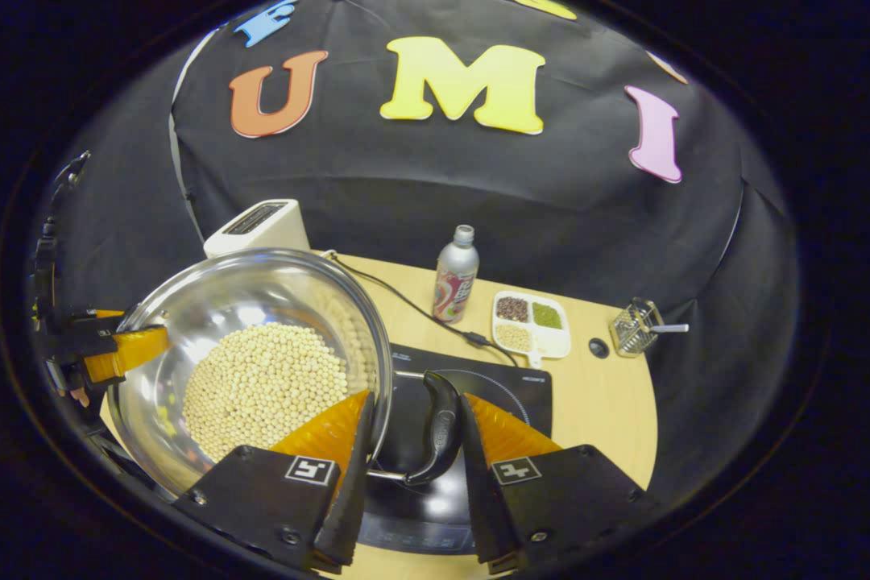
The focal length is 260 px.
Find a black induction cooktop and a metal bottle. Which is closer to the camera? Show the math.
Black induction cooktop: pixel (498, 387), depth ~ 31.5 cm
Metal bottle: pixel (455, 274), depth ~ 38.3 cm
Compare the depths: 31.5 < 38.3
Closer to the camera: black induction cooktop
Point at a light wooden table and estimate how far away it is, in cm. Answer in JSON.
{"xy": [602, 403], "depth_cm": 31.2}
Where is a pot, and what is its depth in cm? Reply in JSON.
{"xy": [256, 316], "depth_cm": 23.4}
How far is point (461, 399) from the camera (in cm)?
12.6
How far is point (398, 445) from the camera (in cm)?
25.3
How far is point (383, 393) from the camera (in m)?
0.14
